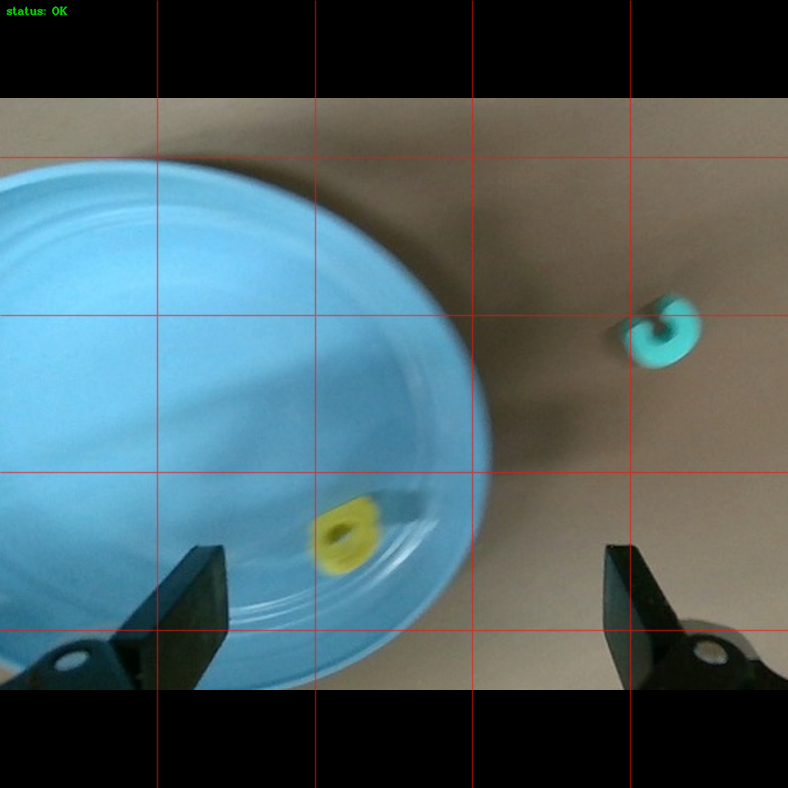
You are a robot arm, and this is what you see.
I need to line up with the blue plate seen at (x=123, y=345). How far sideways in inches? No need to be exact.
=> 4 inches to the left.
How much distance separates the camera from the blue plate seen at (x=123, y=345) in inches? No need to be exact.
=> 8 inches.
